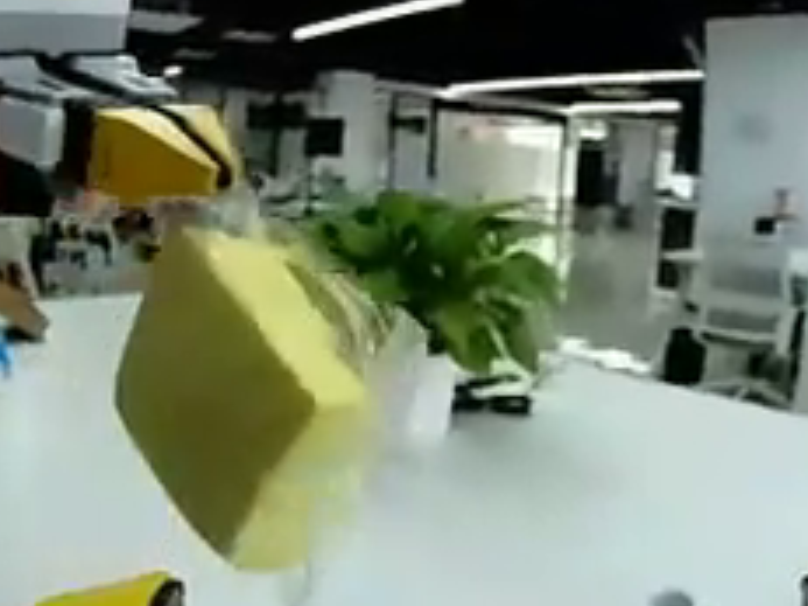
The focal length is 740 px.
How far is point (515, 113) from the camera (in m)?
6.170
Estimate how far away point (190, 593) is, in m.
0.527
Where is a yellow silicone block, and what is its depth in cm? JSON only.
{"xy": [246, 411], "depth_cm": 19.1}
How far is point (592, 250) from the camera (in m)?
5.764
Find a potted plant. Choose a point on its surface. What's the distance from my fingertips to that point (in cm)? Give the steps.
Where the fingertips would meet: at (550, 563), depth ≈ 12.8 cm
Potted plant: at (449, 264), depth ≈ 84.0 cm
Forward = object depth − fingertip depth = 84.0 − 12.8 = 71.2 cm
Right of the fingertips ≈ -5.6 cm
Down from the fingertips ≈ -5.2 cm
Distance = √(forward² + right² + down²) = √(71.2² + (-5.6)² + (-5.2)²) = 71.6 cm
